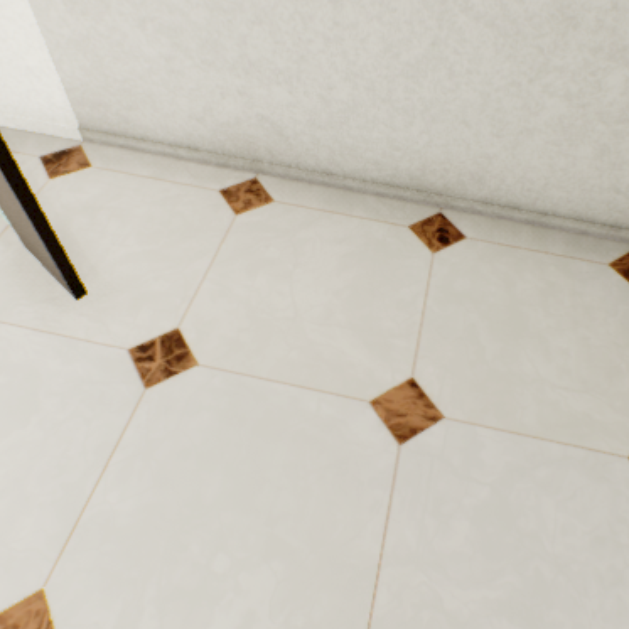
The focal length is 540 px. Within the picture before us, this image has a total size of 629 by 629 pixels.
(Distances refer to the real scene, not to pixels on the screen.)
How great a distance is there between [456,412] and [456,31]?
1.13 meters

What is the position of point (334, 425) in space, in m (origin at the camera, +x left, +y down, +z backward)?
(-0.07, 0.31, -1.55)

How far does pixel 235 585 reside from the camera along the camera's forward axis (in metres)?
1.33

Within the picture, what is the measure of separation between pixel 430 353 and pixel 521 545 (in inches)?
23.3

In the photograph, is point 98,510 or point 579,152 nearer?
point 98,510

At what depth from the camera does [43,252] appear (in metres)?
1.72

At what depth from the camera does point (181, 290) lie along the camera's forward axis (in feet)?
6.05

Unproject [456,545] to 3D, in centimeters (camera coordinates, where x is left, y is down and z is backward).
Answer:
(-36, 58, -136)

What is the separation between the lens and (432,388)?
5.29 feet

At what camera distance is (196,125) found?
2097 mm

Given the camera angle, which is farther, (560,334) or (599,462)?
(560,334)

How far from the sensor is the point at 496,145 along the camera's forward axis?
180 centimetres

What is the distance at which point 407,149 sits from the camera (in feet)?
6.28

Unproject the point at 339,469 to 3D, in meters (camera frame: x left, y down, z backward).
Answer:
(-0.08, 0.42, -1.48)

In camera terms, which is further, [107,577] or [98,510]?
[98,510]

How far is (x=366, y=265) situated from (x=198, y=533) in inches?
39.1

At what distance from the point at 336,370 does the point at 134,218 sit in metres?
0.98

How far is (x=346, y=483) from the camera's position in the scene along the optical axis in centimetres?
146

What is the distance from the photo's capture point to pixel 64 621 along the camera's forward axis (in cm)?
130

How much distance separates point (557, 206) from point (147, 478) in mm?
1640

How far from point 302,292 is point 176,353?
45 centimetres

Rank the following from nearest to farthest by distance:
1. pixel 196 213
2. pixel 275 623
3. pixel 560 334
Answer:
pixel 275 623 < pixel 560 334 < pixel 196 213

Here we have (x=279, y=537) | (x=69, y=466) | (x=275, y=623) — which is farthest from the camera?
(x=69, y=466)
